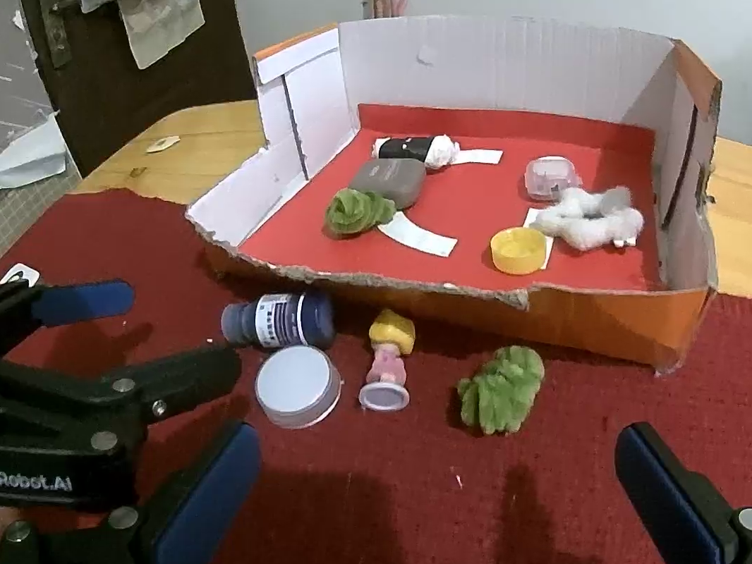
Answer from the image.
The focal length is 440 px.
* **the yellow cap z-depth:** 9 inches
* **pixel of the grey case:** (387, 181)
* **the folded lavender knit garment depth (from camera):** Not found
